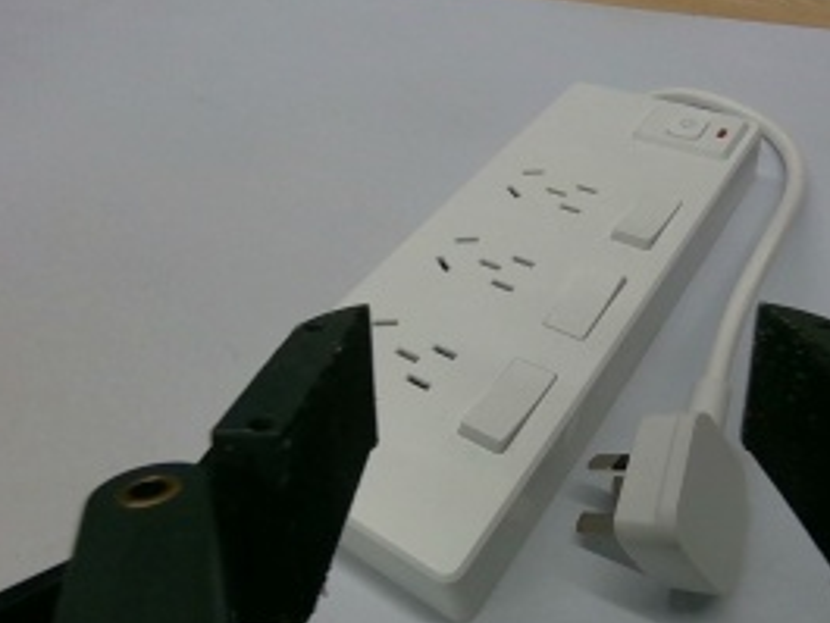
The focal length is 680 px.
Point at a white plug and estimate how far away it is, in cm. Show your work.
Location: (678, 524)
Endpoints: (652, 576), (686, 414)
Span in the image = sqrt((686 - 652)^2 + (576 - 414)^2) = 166 px
Real span: about 3.9 cm
Distance = focal length * real span / span in the image = 680 * 3.9 / 166 = 16.0 cm
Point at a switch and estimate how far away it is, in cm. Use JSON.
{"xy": [493, 424], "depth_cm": 17.7}
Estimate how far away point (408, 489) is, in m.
0.169
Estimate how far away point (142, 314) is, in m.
0.258
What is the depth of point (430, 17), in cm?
42.1
